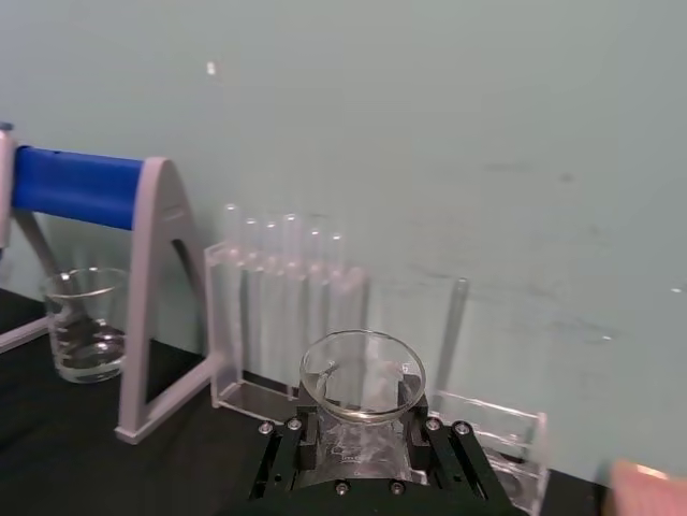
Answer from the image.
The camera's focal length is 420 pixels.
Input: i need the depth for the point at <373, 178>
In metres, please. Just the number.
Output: 0.401
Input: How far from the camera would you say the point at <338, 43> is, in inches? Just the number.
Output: 14.9
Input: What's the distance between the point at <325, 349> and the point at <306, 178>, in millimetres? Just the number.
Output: 291
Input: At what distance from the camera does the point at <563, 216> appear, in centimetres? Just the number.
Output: 34.4
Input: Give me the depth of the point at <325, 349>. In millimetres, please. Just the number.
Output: 165
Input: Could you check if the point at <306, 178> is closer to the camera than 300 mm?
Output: No
